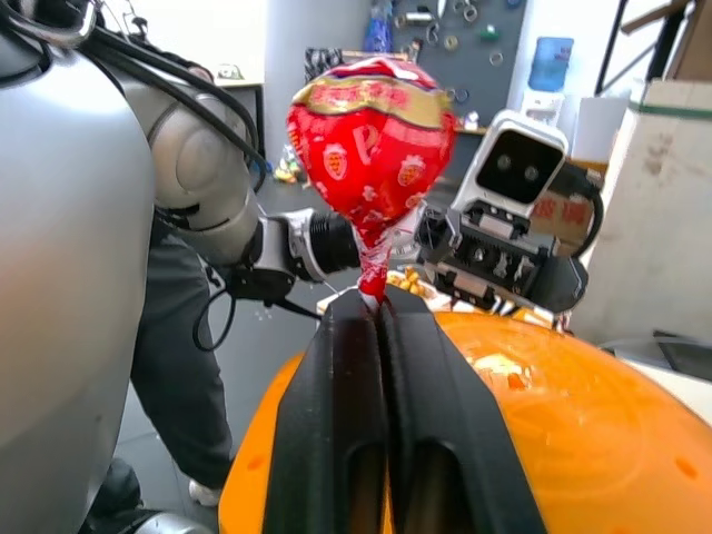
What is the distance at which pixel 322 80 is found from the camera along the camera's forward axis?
0.09 meters

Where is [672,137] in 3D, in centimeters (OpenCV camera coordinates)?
(58.4, -23.3, 78.4)

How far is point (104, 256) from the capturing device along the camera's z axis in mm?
229

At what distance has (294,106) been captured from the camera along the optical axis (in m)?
0.09

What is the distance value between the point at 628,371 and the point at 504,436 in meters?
0.11

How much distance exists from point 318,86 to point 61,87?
0.19 m

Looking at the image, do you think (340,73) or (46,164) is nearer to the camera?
(340,73)

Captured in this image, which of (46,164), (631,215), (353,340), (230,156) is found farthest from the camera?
(631,215)

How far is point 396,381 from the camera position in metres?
0.07

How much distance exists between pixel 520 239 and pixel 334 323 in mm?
191

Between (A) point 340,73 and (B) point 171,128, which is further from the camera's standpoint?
(B) point 171,128

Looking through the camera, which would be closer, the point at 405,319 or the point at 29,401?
the point at 405,319

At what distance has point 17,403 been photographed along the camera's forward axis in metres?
0.20

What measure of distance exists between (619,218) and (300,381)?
0.95 metres

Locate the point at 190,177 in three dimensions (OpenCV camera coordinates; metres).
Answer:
(-0.098, -0.055, 0.269)

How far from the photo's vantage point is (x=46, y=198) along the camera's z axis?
0.655ft

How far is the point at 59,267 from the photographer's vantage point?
207 millimetres

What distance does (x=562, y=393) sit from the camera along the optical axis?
0.13 m

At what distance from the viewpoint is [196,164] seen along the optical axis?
267mm

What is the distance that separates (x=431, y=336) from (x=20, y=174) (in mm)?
204

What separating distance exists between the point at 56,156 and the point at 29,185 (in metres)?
0.02

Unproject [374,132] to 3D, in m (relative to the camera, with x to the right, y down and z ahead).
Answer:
(0.004, -0.023, 0.075)

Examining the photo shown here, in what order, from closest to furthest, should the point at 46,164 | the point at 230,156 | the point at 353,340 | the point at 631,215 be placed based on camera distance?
the point at 353,340
the point at 46,164
the point at 230,156
the point at 631,215
